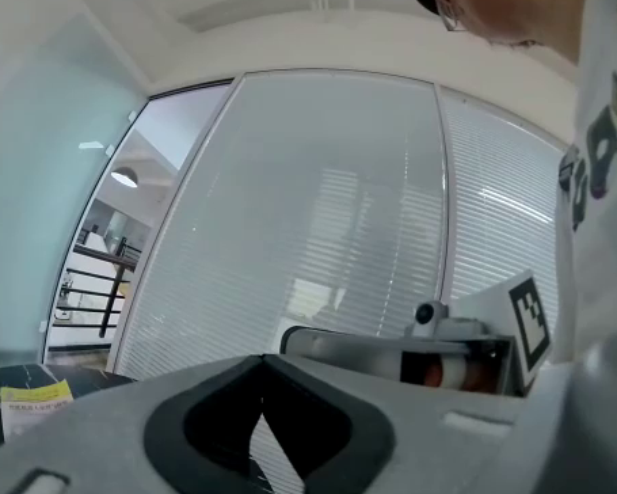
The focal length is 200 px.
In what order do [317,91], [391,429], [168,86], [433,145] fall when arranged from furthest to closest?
1. [168,86]
2. [317,91]
3. [433,145]
4. [391,429]

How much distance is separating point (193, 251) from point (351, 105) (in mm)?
885

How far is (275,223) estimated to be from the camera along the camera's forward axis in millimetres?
664

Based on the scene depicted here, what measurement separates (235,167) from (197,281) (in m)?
0.482

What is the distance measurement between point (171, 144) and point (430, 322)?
210.3cm

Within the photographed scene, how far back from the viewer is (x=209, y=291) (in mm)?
618

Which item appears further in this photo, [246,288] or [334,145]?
[334,145]

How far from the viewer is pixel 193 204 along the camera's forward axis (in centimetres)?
74.7

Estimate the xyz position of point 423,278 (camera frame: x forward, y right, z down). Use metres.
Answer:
(0.542, 0.317, 0.083)

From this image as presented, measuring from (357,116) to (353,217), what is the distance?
0.465 m

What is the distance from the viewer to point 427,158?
2.176 feet

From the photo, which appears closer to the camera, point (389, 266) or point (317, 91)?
point (389, 266)

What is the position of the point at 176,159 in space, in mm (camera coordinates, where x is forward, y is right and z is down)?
(1548, -1160, -830)

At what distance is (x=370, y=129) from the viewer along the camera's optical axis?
736 mm

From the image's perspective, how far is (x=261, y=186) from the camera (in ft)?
2.372

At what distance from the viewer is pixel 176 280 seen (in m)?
0.646

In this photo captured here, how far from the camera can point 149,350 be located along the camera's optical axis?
56.4cm
